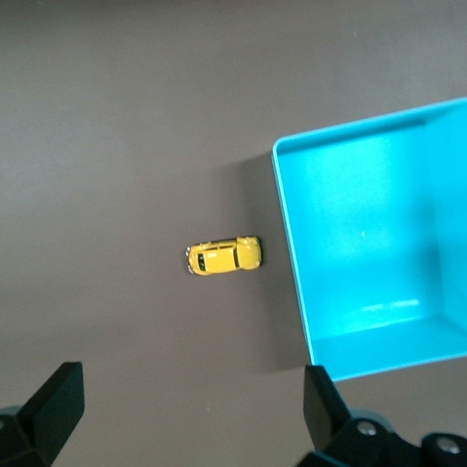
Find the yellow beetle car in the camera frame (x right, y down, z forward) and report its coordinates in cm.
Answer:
(0.0, 3.0, 53.0)
